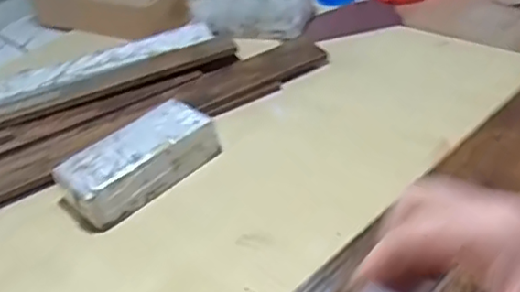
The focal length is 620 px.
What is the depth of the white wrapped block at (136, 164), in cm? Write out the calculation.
Endpoints: (69, 205), (212, 119)
Physical size ≈ 22.8 cm
Apparent size = √((212 − 69)² + (205 − 119)²) = 167 px
Distance from the camera = focal length × physical size ÷ apparent size = 620 × 22.8 ÷ 167 = 84.6 cm
